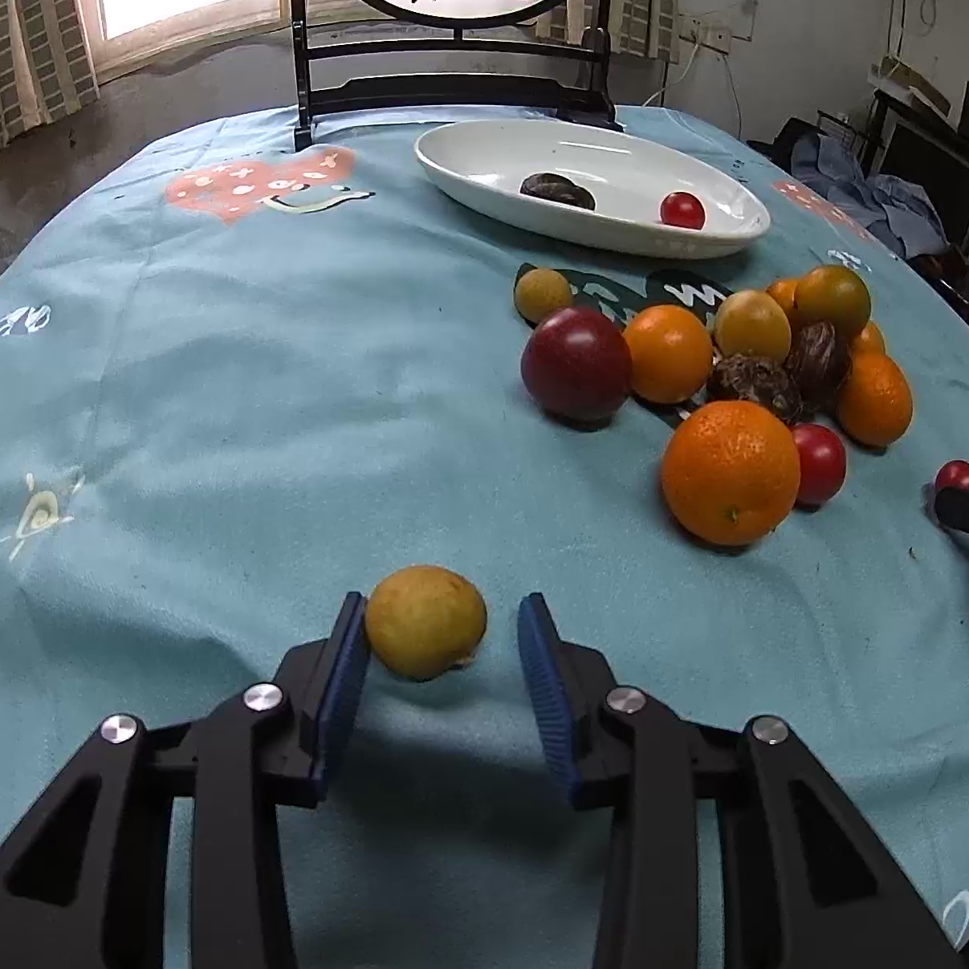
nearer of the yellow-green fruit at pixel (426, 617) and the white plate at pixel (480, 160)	The yellow-green fruit.
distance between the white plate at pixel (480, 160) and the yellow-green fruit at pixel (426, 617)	14.2 inches.
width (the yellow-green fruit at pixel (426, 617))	1.1 inches.
